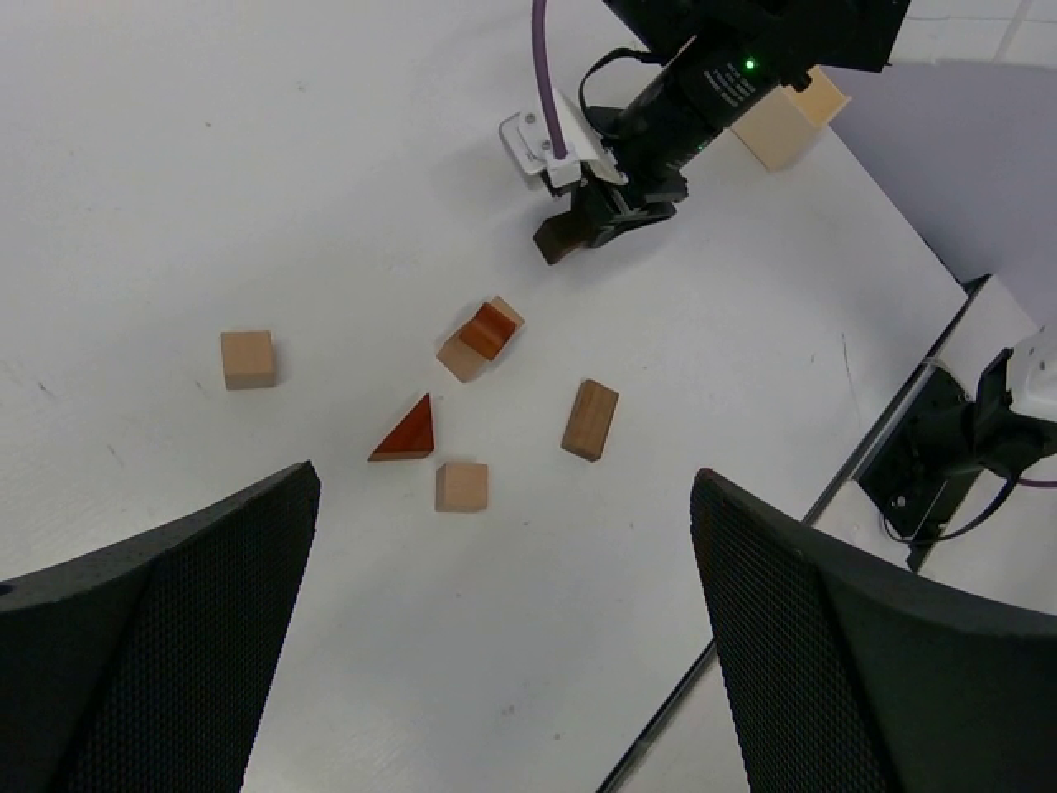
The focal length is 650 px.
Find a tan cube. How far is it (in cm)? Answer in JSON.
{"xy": [459, 479], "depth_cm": 44.2}
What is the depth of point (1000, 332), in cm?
75.0
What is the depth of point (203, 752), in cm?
9.9
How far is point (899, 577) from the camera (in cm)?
8.4
